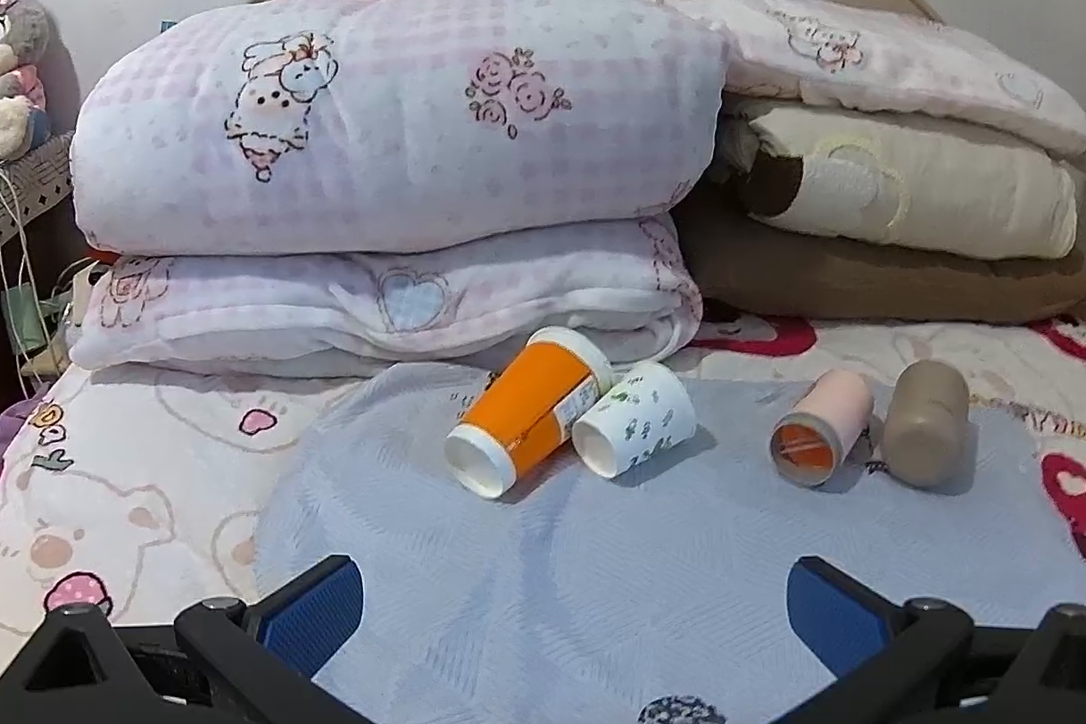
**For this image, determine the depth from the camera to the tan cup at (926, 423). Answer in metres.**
0.485m

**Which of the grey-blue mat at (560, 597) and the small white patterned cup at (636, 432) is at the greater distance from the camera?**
the small white patterned cup

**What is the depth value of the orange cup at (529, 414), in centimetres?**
49.5cm

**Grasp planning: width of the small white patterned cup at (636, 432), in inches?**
2.5in

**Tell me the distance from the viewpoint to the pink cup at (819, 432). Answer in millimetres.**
489mm

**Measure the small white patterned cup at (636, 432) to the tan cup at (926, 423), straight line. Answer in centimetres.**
24.0cm

